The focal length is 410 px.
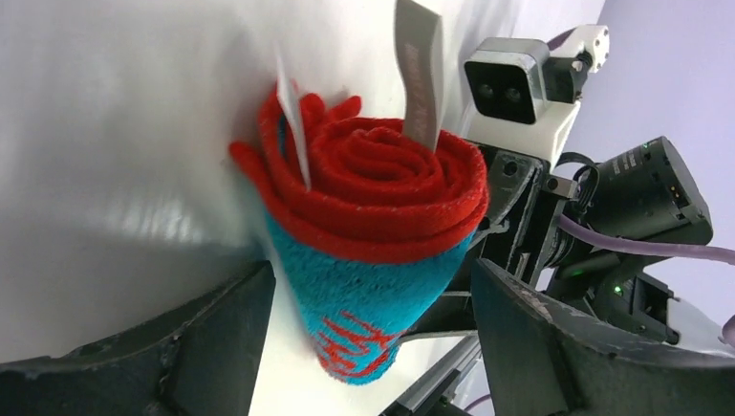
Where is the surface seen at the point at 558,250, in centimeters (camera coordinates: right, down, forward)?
(12.3, 2.7, 26.1)

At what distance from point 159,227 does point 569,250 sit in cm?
25.2

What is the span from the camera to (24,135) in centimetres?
8.0

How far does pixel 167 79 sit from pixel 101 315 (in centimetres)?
6.1

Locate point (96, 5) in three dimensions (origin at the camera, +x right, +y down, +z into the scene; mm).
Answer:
(-54, -40, 83)

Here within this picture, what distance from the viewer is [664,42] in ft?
2.115

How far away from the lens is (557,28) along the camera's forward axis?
0.432m

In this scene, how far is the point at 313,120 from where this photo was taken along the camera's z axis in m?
0.138

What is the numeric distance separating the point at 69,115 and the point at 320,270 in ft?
0.224

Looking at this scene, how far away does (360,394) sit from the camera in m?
0.289

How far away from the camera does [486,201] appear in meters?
0.124

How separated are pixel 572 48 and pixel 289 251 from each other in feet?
0.631

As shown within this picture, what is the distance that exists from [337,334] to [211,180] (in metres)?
0.066

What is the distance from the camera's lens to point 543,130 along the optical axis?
22.6cm

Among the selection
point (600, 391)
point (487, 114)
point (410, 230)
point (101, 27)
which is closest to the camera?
point (600, 391)

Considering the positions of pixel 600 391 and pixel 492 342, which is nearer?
pixel 600 391

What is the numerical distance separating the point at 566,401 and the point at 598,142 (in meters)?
0.724

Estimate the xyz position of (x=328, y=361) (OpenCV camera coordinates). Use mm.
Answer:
(-16, 64, 170)

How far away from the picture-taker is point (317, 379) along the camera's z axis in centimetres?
22.1

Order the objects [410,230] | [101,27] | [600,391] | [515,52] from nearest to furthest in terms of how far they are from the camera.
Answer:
[600,391] < [101,27] < [410,230] < [515,52]

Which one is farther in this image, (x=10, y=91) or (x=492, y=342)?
(x=492, y=342)

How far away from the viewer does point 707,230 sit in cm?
23.6

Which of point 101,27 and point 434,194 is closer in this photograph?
point 101,27
